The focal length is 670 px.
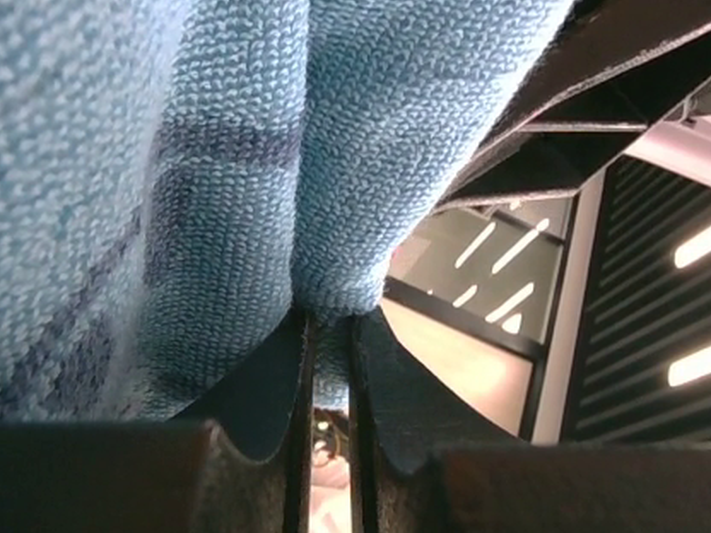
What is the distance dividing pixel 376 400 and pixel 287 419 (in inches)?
0.51

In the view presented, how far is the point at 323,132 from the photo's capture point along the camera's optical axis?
10.5cm

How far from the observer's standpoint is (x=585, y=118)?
141mm

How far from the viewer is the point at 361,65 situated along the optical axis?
0.312 ft

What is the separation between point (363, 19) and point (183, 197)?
0.04 metres

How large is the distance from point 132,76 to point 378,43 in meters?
0.03

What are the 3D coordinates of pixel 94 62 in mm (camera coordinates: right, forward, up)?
(-28, 69, 22)

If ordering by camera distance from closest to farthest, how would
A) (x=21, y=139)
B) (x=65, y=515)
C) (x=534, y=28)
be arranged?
(x=65, y=515), (x=21, y=139), (x=534, y=28)

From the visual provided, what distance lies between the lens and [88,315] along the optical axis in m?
0.10

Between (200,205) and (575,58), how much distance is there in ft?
0.23

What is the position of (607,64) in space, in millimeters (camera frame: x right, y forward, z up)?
(44, 114, 35)

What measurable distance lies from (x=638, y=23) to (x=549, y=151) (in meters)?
0.06

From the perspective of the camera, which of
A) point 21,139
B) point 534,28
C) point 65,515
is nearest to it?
point 65,515

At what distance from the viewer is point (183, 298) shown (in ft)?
0.40

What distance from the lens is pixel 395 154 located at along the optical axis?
105 mm

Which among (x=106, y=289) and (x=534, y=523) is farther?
(x=106, y=289)

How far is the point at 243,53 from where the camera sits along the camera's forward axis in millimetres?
88

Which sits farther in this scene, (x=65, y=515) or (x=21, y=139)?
(x=21, y=139)

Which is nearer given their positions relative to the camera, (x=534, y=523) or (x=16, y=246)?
(x=534, y=523)

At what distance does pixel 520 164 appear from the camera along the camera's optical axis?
0.16 meters

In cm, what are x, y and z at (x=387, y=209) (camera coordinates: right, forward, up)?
(0.5, 11.4, 1.0)

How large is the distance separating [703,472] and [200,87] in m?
0.08

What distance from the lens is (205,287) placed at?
120 mm
